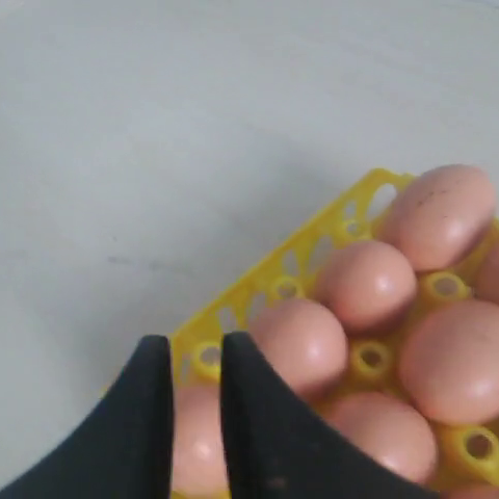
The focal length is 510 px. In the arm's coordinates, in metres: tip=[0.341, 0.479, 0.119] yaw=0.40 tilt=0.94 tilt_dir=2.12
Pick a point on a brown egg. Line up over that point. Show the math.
Brown egg: at (462, 366)
Spot straight below the gripper: (248, 465)
Offset right in the picture ≈ 0.082 m
Offset up in the picture ≈ 0.020 m
Picture right, in the arm's axes = (cos(yaw), sin(yaw)) = (cos(0.40), sin(0.40)) = (0.921, 0.389)
Picture up, in the arm's axes = (-sin(yaw), cos(yaw)) = (-0.389, 0.921)
Move = offset right × picture right + offset up × picture up = 0.082 × (0.921, 0.389) + 0.020 × (-0.389, 0.921) = (0.068, 0.050) m
Goal = tip + move = (0.341, 0.479) + (0.068, 0.050) = (0.409, 0.529) m
Length of the move = √(0.068² + 0.050²) = 0.084 m
Lined up already (within 0.02 m)? 0.084 ≥ 0.02, so no
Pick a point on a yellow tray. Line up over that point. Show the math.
Yellow tray: at (473, 456)
Spot straight below the gripper: (248, 465)
Offset right in the picture ≈ 0.084 m
Offset up in the picture ≈ -0.006 m
Picture right, in the arm's axes = (cos(yaw), sin(yaw)) = (cos(0.40), sin(0.40)) = (0.921, 0.389)
Picture up, in the arm's axes = (-sin(yaw), cos(yaw)) = (-0.389, 0.921)
Move = offset right × picture right + offset up × picture up = 0.084 × (0.921, 0.389) + (-0.006) × (-0.389, 0.921) = (0.080, 0.027) m
Goal = tip + move = (0.341, 0.479) + (0.080, 0.027) = (0.421, 0.506) m
Length of the move = √(0.080² + 0.027²) = 0.084 m
Lined up already (within 0.02 m)? 0.084 ≥ 0.02, so no
